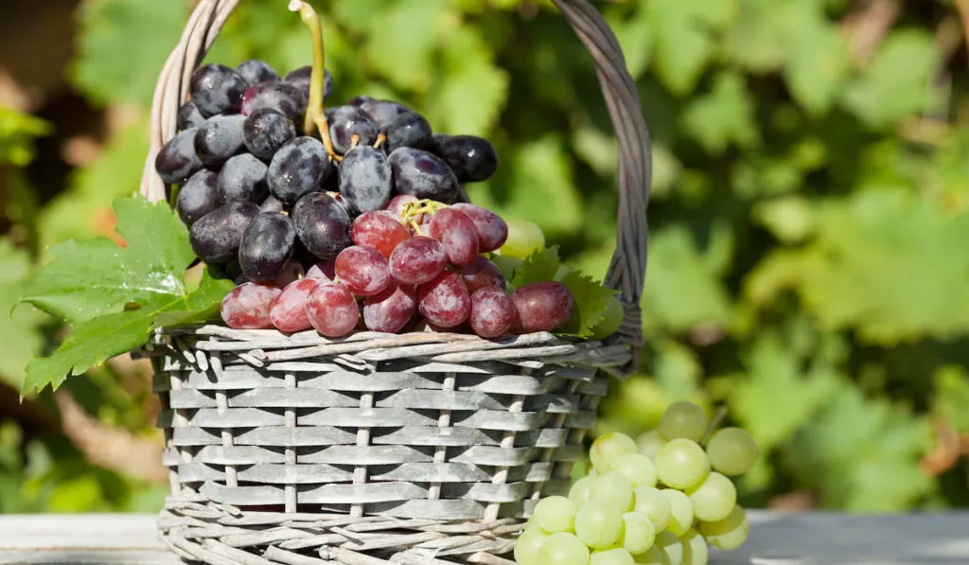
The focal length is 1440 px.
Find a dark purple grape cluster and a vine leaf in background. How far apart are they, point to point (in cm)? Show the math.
Dark purple grape cluster: at (294, 170), depth ~ 53.6 cm
Vine leaf in background: at (118, 291), depth ~ 54.9 cm
Difference across the image ~ 8.2 cm
Depth difference = 54.9 - 53.6 = 1.3 cm
Total distance = sqrt(difference across the image**2 + depth difference**2) = sqrt(8.2**2 + 1.3**2) = 8.3 cm
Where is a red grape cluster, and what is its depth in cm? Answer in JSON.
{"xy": [405, 279], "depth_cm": 51.1}
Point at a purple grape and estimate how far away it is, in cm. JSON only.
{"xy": [421, 175], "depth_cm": 55.1}
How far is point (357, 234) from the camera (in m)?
0.527
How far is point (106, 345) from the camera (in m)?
0.516
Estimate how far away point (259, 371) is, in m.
0.519
